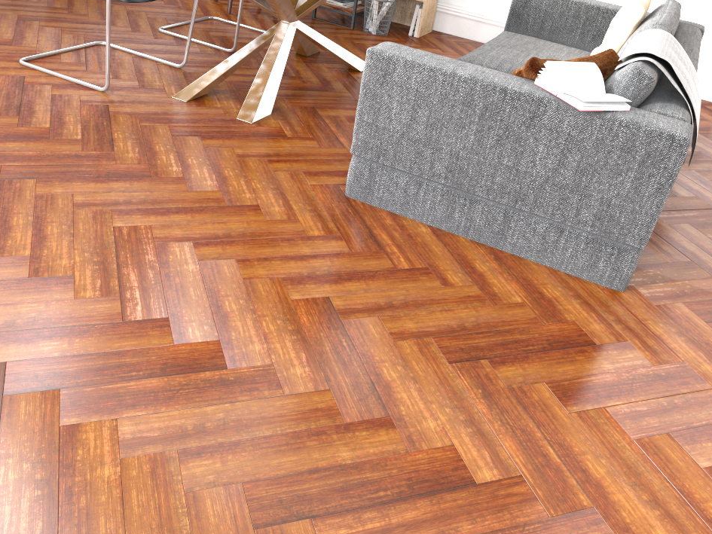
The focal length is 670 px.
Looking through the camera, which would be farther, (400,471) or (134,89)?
(134,89)

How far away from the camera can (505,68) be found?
3.77 meters

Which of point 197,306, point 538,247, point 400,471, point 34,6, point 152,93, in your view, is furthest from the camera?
point 34,6

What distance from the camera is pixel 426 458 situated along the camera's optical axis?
1737 millimetres

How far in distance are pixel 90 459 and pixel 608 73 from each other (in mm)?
2293

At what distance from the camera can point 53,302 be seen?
6.74ft

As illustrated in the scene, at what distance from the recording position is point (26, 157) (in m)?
2.83

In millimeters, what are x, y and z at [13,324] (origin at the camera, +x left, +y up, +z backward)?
(997, -167, -1946)

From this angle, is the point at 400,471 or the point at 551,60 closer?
the point at 400,471

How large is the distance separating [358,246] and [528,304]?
0.68m

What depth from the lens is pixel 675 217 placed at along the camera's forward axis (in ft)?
10.8

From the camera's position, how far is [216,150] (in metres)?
3.17

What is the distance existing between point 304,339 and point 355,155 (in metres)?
1.07

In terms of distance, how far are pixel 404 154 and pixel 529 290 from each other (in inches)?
29.7

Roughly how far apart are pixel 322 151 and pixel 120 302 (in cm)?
152

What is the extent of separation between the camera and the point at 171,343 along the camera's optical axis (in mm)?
1973

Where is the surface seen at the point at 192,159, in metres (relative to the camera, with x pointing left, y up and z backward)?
(0.74, 0.49, -3.05)

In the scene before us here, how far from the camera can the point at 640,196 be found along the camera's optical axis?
2414mm

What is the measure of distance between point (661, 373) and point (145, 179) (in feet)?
6.96

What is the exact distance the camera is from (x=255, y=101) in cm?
361

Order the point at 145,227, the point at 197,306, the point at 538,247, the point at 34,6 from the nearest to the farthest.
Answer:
the point at 197,306 → the point at 145,227 → the point at 538,247 → the point at 34,6

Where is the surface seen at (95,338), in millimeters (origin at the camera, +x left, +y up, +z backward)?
(758, -208, -1945)

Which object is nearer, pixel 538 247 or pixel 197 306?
pixel 197 306
